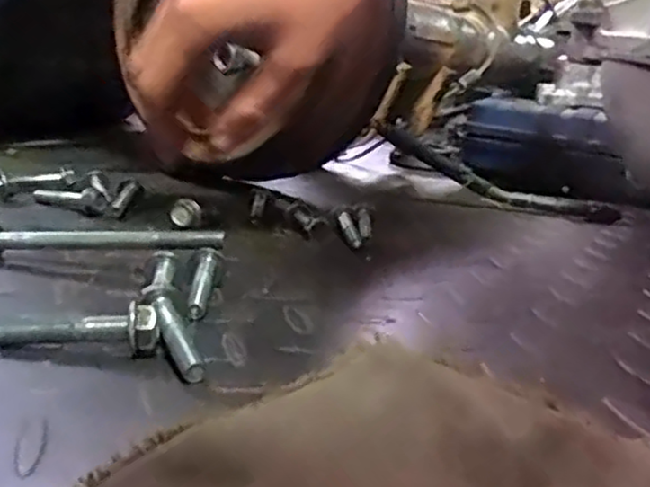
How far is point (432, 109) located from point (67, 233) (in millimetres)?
495

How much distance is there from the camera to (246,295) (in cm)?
28.2

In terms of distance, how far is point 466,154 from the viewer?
753mm

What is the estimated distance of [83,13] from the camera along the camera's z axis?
578mm

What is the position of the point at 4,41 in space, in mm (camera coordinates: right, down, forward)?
(-250, -157, 530)

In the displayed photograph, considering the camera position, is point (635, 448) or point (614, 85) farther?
point (614, 85)

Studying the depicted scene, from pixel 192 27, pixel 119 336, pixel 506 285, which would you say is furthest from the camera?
pixel 506 285

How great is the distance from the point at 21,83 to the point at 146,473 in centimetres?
56.2

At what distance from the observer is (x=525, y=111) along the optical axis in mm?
702

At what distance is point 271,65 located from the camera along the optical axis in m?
0.317

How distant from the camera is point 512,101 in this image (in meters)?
0.726

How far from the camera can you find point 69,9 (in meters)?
0.559

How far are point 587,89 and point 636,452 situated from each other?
1.963 feet

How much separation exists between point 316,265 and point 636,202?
458 mm

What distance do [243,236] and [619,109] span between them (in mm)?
296

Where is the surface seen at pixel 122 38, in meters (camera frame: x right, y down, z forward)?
(-0.154, -0.156, 0.522)

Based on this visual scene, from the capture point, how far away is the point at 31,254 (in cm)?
28.9

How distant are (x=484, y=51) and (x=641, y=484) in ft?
2.064

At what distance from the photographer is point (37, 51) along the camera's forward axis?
22.63 inches

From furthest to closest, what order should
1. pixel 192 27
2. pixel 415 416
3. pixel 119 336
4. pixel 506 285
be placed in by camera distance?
pixel 506 285
pixel 192 27
pixel 119 336
pixel 415 416

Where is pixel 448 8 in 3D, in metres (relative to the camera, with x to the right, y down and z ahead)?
(0.130, -0.248, 0.740)

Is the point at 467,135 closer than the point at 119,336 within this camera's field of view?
No

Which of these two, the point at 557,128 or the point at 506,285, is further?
the point at 557,128
